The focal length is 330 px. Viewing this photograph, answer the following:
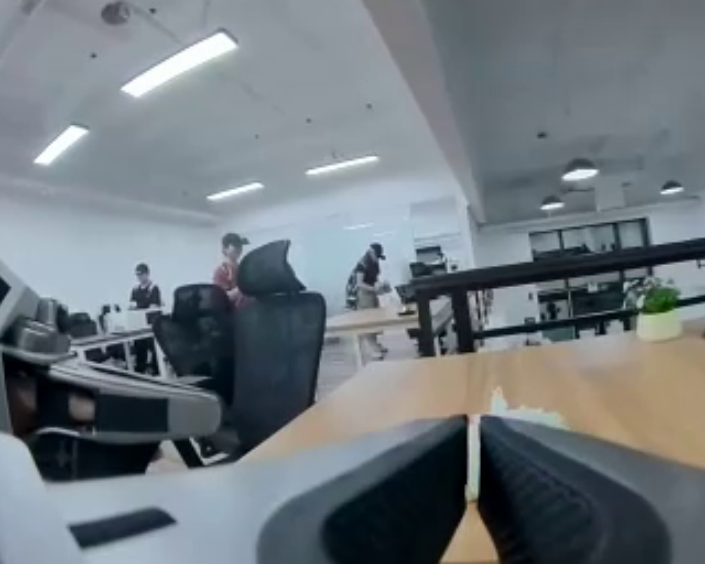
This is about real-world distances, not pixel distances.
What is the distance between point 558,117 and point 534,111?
49.7 centimetres

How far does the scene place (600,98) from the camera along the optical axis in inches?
133.35

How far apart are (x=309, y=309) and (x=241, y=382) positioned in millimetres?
449

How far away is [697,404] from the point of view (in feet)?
1.05

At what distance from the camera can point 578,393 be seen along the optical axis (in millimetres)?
522

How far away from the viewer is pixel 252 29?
3.07 metres

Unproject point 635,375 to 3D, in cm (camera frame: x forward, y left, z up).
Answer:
(50.0, -55.1, -21.0)

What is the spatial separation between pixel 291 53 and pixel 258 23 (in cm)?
60.0

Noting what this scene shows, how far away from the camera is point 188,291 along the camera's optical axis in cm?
185.1

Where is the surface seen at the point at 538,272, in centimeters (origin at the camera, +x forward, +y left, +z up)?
(104.5, -64.7, 2.8)

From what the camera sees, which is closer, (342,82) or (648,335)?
(648,335)

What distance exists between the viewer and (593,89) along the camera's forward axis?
3251 mm

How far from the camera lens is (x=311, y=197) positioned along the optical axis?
6.38m

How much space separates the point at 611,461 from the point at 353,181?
647.8 centimetres

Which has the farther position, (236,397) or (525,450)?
(236,397)

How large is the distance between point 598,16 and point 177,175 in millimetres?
6955

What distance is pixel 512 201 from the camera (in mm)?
6130

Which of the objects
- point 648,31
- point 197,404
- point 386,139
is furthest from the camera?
point 386,139

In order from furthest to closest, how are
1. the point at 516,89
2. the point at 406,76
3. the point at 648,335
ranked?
the point at 516,89 > the point at 406,76 > the point at 648,335

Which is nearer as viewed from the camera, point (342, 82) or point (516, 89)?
point (516, 89)

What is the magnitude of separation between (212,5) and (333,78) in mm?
1775

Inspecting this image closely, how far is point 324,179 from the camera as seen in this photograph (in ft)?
20.87

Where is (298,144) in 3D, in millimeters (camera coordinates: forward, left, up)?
(5787, 1032, 2365)
